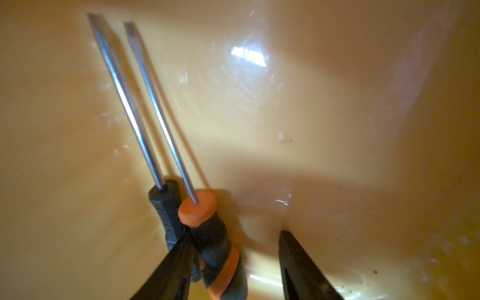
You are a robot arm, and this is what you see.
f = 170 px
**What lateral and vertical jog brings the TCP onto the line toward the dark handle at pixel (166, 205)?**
Left by 3.7 cm, up by 2.2 cm

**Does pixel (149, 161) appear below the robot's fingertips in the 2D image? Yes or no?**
No

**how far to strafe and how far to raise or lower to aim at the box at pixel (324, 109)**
Right by 3.2 cm, up by 7.1 cm

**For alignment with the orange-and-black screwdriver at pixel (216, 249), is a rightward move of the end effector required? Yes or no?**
No

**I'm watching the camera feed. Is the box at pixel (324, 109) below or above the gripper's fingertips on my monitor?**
Above

